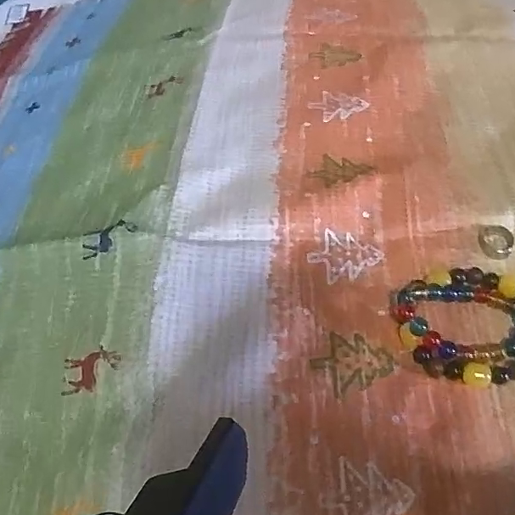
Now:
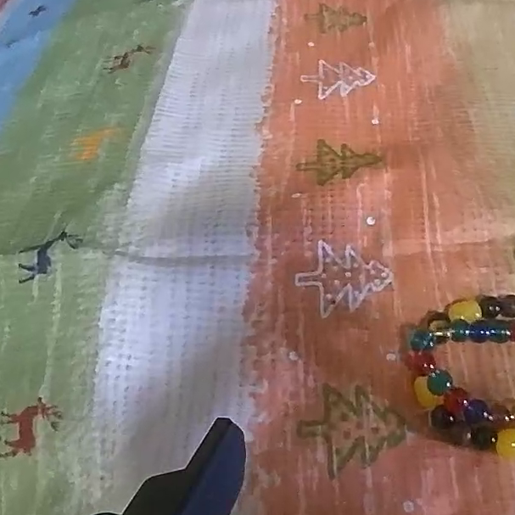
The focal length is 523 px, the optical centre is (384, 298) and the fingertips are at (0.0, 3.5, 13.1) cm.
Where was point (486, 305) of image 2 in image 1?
[455, 275]
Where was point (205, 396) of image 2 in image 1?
[238, 341]
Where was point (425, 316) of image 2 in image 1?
[408, 283]
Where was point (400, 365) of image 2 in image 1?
[389, 319]
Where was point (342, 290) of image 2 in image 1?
[344, 265]
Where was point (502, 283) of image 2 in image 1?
[468, 260]
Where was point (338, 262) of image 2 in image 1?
[340, 245]
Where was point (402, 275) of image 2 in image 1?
[390, 254]
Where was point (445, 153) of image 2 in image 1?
[424, 163]
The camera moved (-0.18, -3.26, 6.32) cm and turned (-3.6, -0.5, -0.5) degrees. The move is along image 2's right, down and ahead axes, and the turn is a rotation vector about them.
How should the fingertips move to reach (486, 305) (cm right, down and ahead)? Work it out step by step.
In image 1: (455, 275)
Lens distortion: small
Without the rotation = (455, 275) rotated by (3.6, 0.5, 0.5) degrees = (460, 243)
Disparity in y = 243 - 305 = -62 px
Pixels from centre = 243 - 298 = -55 px
Depth = (focal length * move down - pixels from centre * move ahead) / disparity = (523 * (-3.26) - (-55) * 6.32) / (-62) = (-1704.98 - (-347.6)) / (-62) = -1357.38 / (-62) = 21.9 cm
Right of the camera = (x - centre x) * depth / focal length = (486 - 384) * 21.9 / 523 = 4.3 cm
Down from the camera = (y - centre y) * depth / focal length = (305 - 298) * 21.9 / 523 = 0.3 cm
Offset = (right, down, depth) - fingertips = (4.3, 0.3, 21.9) - (0.0, 3.5, 13.1) = (4.3, -3.2, 8.8) cm
Between the fingers? no
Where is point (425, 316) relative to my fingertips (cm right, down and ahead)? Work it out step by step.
In image 1: (408, 283)
Lens distortion: small
Without the rotation = (408, 283) rotated by (3.6, 0.5, 0.5) degrees = (413, 250)
Disparity in y = 250 - 316 = -66 px
Pixels from centre = 250 - 298 = -48 px
Depth = (focal length * move down - pixels from centre * move ahead) / disparity = (523 * (-3.26) - (-48) * 6.32) / (-66) = (-1704.98 - (-303.36)) / (-66) = -1401.62 / (-66) = 21.2 cm
Right of the camera = (x - centre x) * depth / focal length = (425 - 384) * 21.2 / 523 = 1.7 cm
Down from the camera = (y - centre y) * depth / focal length = (316 - 298) * 21.2 / 523 = 0.7 cm
Offset = (right, down, depth) - fingertips = (1.7, 0.7, 21.2) - (0.0, 3.5, 13.1) = (1.7, -2.8, 8.1) cm
Between the fingers? no
